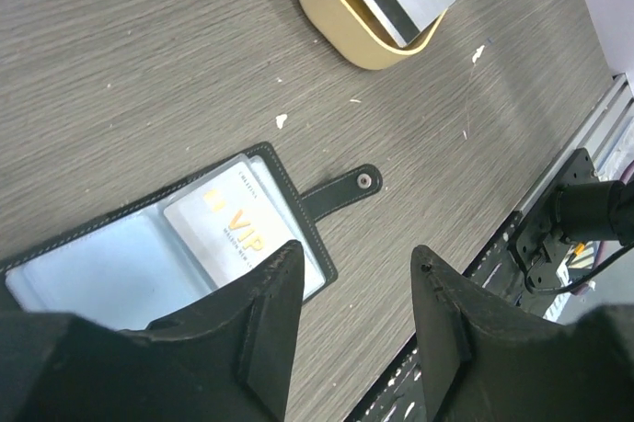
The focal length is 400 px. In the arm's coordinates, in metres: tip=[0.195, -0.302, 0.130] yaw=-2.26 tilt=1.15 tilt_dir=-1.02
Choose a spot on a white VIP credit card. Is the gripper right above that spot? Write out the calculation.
White VIP credit card: pixel (225, 220)
Spot straight below the gripper: (247, 259)
Gap right in the picture ≈ -0.018 m
Gap up in the picture ≈ 0.022 m
Picture right, in the arm's axes = (cos(yaw), sin(yaw)) = (cos(-2.26), sin(-2.26)) = (-0.636, -0.772)
Picture up, in the arm's axes = (-sin(yaw), cos(yaw)) = (0.772, -0.636)
Move = gap right · picture right + gap up · picture up = -0.018 · (-0.636, -0.772) + 0.022 · (0.772, -0.636) = (0.028, 0.000) m
Target = tip + move = (0.195, -0.302) + (0.028, 0.000) = (0.223, -0.302) m
Length of the move = √(0.028² + 0.000²) = 0.028 m
Lined up (within 0.02 m)? 0.028 ≥ 0.02, so no
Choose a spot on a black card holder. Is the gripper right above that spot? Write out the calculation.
Black card holder: pixel (352, 187)
Spot straight below the gripper: (247, 259)
Gap right in the picture ≈ 0.062 m
Gap up in the picture ≈ 0.049 m
Picture right, in the arm's axes = (cos(yaw), sin(yaw)) = (cos(-2.26), sin(-2.26)) = (-0.636, -0.772)
Picture up, in the arm's axes = (-sin(yaw), cos(yaw)) = (0.772, -0.636)
Move = gap right · picture right + gap up · picture up = 0.062 · (-0.636, -0.772) + 0.049 · (0.772, -0.636) = (-0.002, -0.079) m
Target = tip + move = (0.195, -0.302) + (-0.002, -0.079) = (0.193, -0.381) m
Length of the move = √((-0.002)² + (-0.079)²) = 0.079 m
Lined up (within 0.02 m)? 0.079 ≥ 0.02, so no
